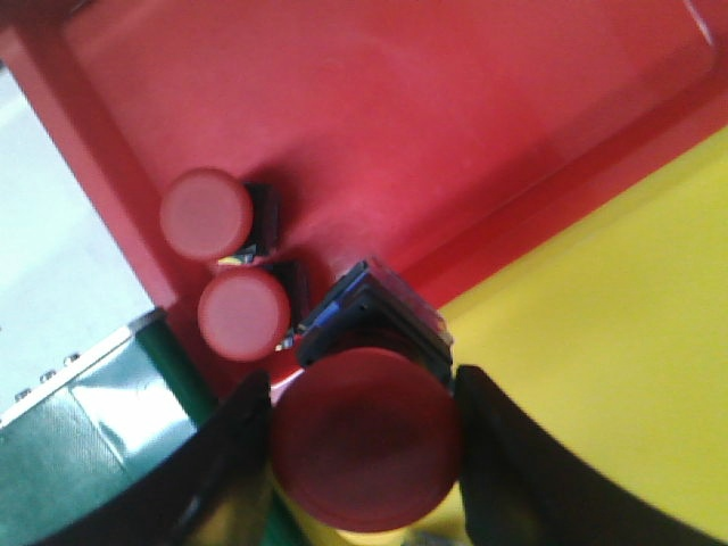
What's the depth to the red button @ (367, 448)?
9.9 cm
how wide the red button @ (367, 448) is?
3.3 cm
